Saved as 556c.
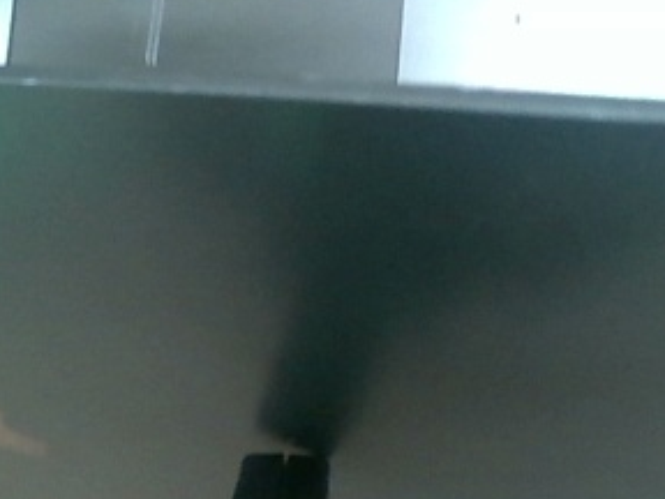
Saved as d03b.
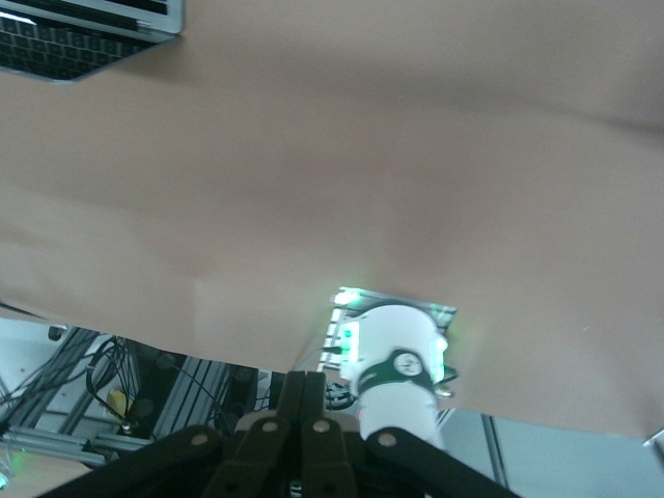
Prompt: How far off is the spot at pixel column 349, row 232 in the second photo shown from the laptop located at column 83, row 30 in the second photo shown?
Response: 15.7 in

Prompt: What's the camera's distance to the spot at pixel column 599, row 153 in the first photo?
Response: 3.6 in

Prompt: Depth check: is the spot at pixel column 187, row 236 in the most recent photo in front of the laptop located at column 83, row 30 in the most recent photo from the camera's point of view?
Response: No

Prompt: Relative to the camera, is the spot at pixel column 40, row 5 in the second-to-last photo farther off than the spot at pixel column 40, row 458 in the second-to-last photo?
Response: Yes

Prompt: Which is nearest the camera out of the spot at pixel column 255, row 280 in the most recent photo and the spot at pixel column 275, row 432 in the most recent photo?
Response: The spot at pixel column 275, row 432 in the most recent photo

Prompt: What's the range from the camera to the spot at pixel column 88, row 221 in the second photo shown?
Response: 24.2 in

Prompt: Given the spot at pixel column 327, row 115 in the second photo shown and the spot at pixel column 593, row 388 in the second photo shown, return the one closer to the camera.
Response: The spot at pixel column 327, row 115 in the second photo shown

